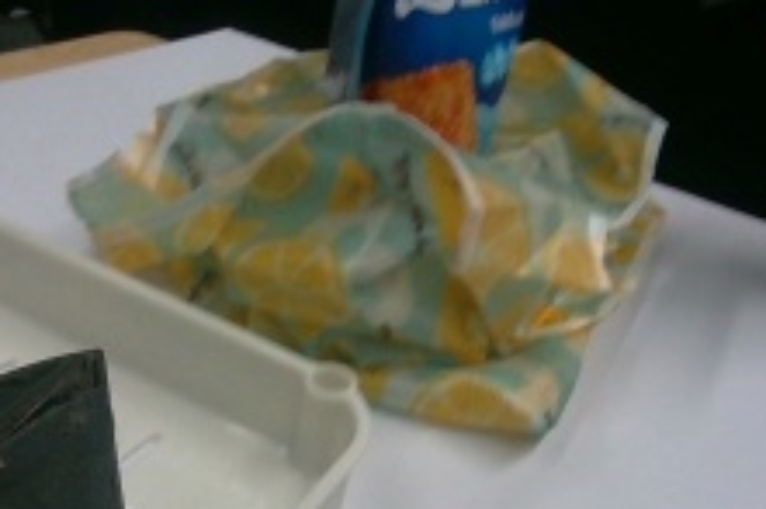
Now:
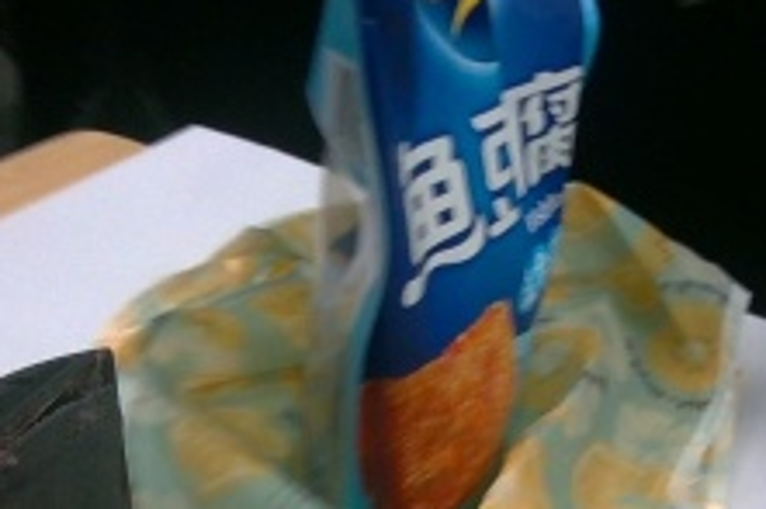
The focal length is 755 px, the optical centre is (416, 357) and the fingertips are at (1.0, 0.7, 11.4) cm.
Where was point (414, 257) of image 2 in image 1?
out of view
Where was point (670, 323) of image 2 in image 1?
[608, 155]
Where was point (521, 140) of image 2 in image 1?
out of view
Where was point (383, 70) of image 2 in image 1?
out of view
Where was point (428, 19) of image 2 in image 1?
out of view
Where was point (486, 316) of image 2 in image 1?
[454, 67]
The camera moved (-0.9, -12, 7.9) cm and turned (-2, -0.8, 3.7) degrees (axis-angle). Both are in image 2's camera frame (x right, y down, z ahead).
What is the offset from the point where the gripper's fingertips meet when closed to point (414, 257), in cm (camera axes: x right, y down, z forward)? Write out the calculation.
In image 1: out of view, so can't triangulate
Estimated depth ~ 18.8 cm
Right of the camera = (x - centre x) * depth / focal length = (414 - 416) * 18.8 / 755 = 0.0 cm
Down from the camera = (y - centre y) * depth / focal length = (257 - 357) * 18.8 / 755 = -2.5 cm
Offset = (right, down, depth) - fingertips = (0.0, -2.5, 18.8) - (1.0, 0.7, 11.4) = (-1.0, -3.2, 7.4) cm
Between the fingers? no
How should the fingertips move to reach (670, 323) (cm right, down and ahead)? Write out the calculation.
In image 1: (608, 155)
Lens distortion: small
With the camera's turn undone = (608, 155) rotated by (2, 0.8, -3.7) degrees = (607, 113)
Disparity in y = 113 - 323 = -210 px
Pixels from centre = 113 - 357 = -244 px
Depth = (focal length * move down - pixels from centre * move ahead) / disparity = (755 * (-12) - (-244) * 7.9) / (-210) = (-9060 - (-1927.6)) / (-210) = -7132.4 / (-210) = 34.0 cm
Right of the camera = (x - centre x) * depth / focal length = (670 - 416) * 34.0 / 755 = 11.4 cm
Down from the camera = (y - centre y) * depth / focal length = (323 - 357) * 34.0 / 755 = -1.5 cm
Offset = (right, down, depth) - fingertips = (11.4, -1.5, 34.0) - (1.0, 0.7, 11.4) = (10.4, -2.2, 22.6) cm
Between the fingers? no
